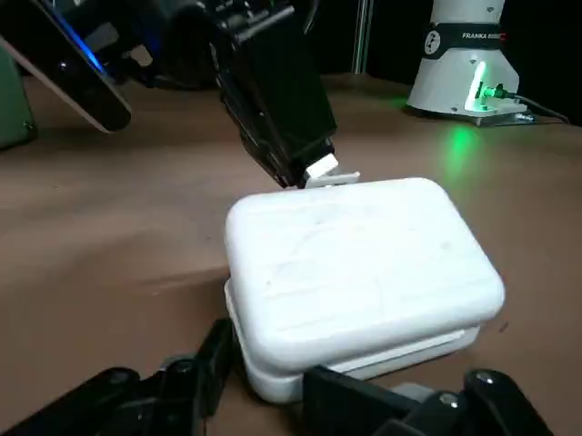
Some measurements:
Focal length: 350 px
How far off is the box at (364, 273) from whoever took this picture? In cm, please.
13.9
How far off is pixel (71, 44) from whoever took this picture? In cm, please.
15.7
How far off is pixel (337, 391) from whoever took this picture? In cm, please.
9.6
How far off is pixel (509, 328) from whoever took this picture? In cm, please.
18.0
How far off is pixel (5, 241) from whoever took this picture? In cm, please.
23.7
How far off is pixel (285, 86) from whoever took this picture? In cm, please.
14.6
